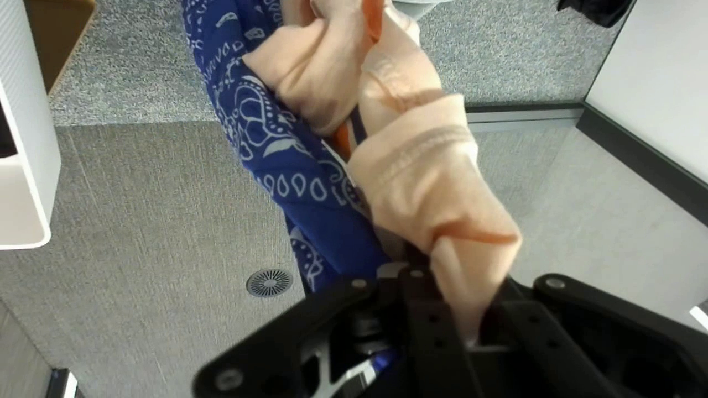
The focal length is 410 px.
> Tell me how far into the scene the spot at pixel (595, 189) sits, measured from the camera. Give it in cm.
216
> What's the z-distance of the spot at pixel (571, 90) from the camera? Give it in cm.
167
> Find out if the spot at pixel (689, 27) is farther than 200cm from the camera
no
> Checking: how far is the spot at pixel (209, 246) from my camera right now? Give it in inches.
72
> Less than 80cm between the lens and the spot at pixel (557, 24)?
no
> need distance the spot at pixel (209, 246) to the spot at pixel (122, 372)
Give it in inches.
43
